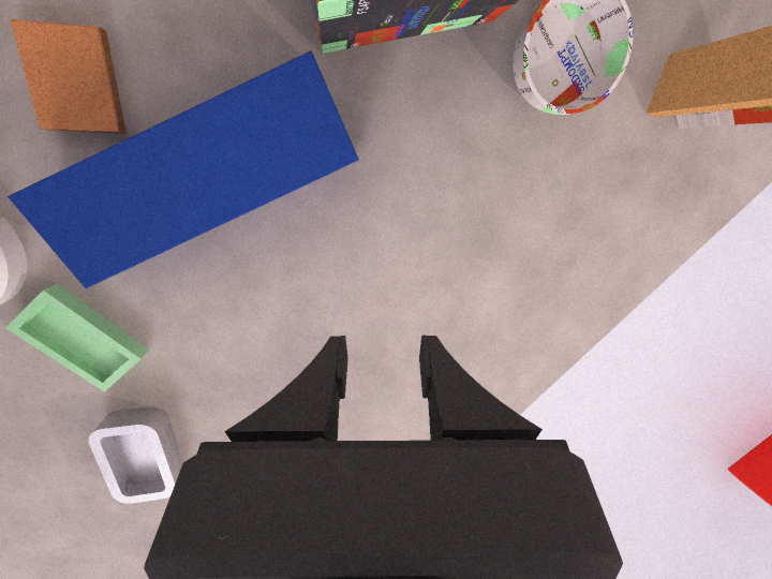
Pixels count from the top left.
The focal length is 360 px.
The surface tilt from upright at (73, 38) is 90°.
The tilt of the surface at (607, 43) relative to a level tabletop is 74°.
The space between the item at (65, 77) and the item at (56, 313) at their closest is 4 inches.
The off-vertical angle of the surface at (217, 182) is 90°.
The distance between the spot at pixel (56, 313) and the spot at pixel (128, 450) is 5 inches.
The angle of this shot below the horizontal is 68°.
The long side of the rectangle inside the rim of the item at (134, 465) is 3 inches.
